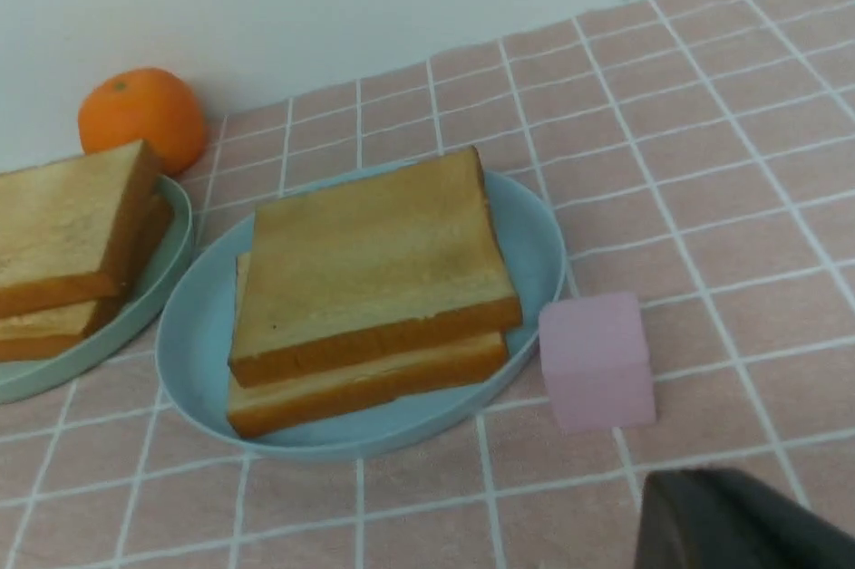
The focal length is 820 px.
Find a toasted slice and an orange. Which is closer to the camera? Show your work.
Toasted slice: at (278, 405), depth ≈ 37.2 cm
Orange: at (141, 106), depth ≈ 57.1 cm
Depths: 37.2 < 57.1
Answer: toasted slice
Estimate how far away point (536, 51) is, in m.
0.573
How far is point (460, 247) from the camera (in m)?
0.382
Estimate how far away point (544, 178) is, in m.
0.469
